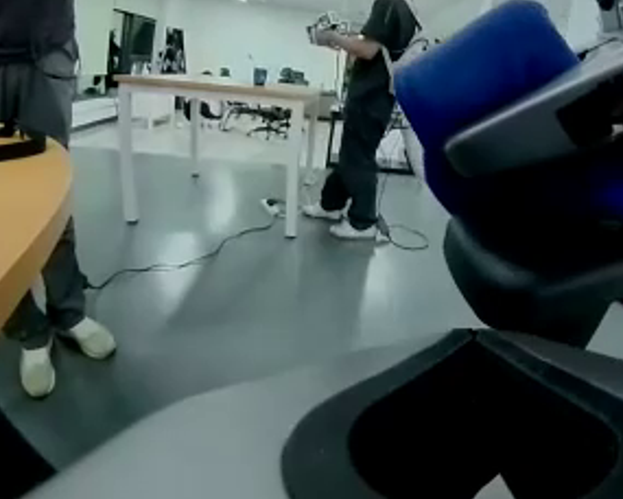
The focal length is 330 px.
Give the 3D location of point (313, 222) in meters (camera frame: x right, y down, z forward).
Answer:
(0.010, -0.161, 2.066)

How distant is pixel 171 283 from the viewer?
1.523 meters

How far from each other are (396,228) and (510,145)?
1936 millimetres

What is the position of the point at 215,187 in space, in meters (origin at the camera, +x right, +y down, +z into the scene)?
(-0.704, -0.425, 2.540)

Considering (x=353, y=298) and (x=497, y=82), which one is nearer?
(x=497, y=82)

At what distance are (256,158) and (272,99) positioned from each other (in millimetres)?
2462

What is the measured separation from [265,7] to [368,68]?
235.58 inches

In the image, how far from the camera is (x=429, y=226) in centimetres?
203.0

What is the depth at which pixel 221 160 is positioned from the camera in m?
3.129

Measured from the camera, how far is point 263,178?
9.029ft

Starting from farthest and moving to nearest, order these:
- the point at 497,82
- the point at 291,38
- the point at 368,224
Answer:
the point at 291,38, the point at 368,224, the point at 497,82

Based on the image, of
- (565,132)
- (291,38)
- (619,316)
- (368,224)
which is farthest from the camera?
(291,38)

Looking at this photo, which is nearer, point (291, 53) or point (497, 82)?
point (497, 82)

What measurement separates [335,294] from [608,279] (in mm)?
1356

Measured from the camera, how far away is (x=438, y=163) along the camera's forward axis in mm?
152

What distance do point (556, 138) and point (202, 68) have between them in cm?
755.3

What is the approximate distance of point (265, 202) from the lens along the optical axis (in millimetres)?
2195

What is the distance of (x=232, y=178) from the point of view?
2722 mm

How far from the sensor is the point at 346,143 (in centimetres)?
160.1

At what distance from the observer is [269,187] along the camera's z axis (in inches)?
101.27

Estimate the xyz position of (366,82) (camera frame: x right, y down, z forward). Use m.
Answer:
(0.203, -0.751, 1.389)

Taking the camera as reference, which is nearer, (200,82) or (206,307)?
(206,307)

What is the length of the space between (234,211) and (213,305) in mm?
882
